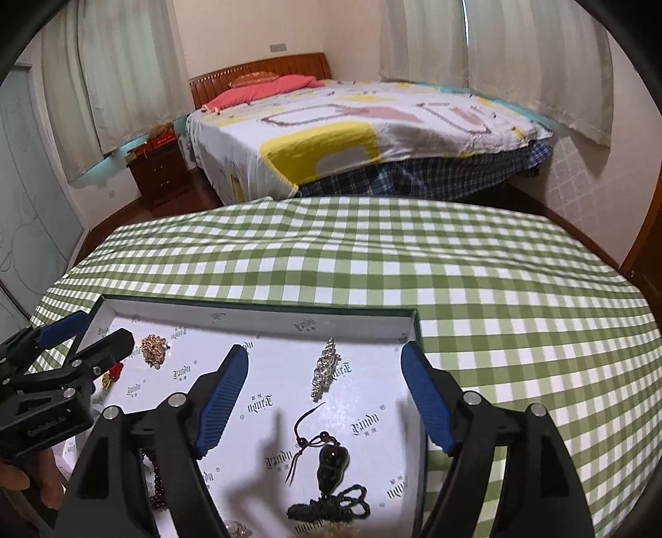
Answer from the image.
point x=364, y=78 distance from lens - 169 cm.
point x=346, y=483 distance from lens - 12 cm.
line length point x=295, y=344 to the green-and-white tablecloth at pixel x=497, y=289 - 19 cm.
